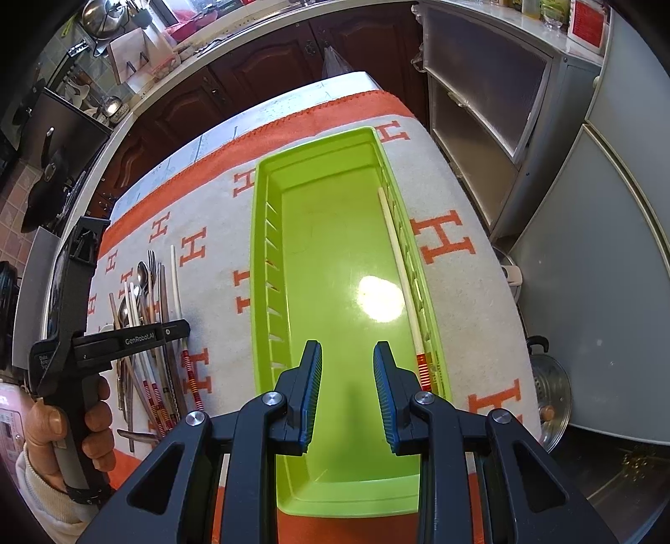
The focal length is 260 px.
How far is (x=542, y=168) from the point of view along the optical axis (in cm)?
40.5

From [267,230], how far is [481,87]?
25.66 inches

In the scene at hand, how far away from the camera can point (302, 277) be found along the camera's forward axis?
217 millimetres

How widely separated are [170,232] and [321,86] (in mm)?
340

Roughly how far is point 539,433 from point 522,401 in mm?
36

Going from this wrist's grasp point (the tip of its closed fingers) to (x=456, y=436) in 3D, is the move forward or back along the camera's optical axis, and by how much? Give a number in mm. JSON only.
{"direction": "back", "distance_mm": 70}

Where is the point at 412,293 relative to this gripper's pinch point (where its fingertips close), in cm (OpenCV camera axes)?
(4.6, -3.2, 5.2)

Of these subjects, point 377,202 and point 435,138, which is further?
point 435,138

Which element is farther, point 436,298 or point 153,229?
point 153,229

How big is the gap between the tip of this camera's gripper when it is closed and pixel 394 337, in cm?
6.2

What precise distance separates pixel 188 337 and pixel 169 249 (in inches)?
5.38

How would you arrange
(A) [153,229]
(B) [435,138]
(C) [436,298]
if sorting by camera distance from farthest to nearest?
(B) [435,138], (A) [153,229], (C) [436,298]

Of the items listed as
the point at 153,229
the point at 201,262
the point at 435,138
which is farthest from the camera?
the point at 435,138

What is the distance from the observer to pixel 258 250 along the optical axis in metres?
0.19

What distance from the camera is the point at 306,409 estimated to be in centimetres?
7.7

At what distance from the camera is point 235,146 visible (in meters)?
0.32

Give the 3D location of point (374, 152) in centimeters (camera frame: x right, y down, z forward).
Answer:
(2.7, -13.0, 22.3)

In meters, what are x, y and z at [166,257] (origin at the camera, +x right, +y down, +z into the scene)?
(-0.240, -0.040, 0.281)

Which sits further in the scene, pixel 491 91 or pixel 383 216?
pixel 491 91

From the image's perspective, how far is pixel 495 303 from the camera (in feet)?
0.58

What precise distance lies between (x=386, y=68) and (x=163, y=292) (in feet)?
3.28

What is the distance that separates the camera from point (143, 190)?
15.39 inches

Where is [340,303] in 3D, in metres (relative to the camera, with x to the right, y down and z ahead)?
(-0.005, 0.012, 0.201)

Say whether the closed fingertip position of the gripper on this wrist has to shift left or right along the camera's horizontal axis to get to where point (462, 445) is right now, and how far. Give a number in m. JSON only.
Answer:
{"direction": "right", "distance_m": 0.031}

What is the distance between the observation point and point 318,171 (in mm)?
240

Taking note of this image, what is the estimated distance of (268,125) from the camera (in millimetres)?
317

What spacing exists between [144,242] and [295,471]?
1.276 ft
